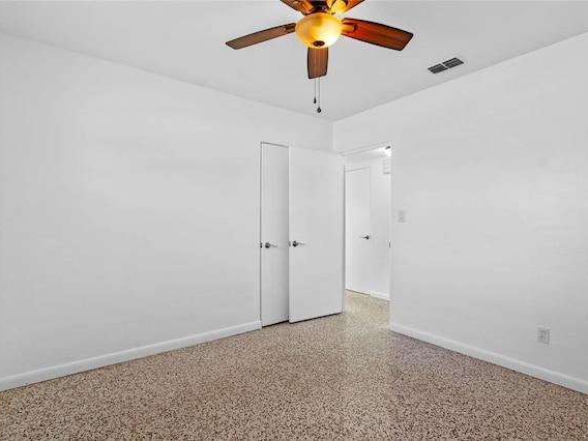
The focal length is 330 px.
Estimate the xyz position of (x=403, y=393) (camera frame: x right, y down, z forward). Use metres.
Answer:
(0.78, 1.23, 2.34)

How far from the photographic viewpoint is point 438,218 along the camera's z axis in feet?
10.7

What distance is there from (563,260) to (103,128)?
12.6 ft

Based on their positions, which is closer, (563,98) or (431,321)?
(563,98)

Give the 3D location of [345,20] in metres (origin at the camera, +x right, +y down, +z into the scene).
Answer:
(0.27, -1.05, 1.74)

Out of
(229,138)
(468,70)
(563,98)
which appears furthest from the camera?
(229,138)

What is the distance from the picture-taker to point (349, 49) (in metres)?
2.61

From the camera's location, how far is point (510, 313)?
274 cm

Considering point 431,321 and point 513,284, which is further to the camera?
point 431,321

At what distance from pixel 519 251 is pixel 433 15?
1944mm

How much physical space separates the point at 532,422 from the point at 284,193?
303 centimetres

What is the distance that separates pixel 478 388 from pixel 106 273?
3.10 m

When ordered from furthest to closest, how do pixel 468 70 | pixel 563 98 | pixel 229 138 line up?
pixel 229 138 → pixel 468 70 → pixel 563 98

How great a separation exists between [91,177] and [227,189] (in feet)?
4.04

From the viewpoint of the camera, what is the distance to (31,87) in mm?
2568

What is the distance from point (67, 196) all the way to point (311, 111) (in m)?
2.72

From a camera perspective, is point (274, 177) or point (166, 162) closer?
point (166, 162)

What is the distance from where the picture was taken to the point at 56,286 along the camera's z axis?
2.66m

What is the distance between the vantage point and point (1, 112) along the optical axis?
2.46 m

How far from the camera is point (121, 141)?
2947mm

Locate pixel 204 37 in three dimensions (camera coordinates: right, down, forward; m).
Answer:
(-0.66, -1.36, 2.49)

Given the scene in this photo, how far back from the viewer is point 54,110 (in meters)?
2.65

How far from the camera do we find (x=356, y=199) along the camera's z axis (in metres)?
5.69
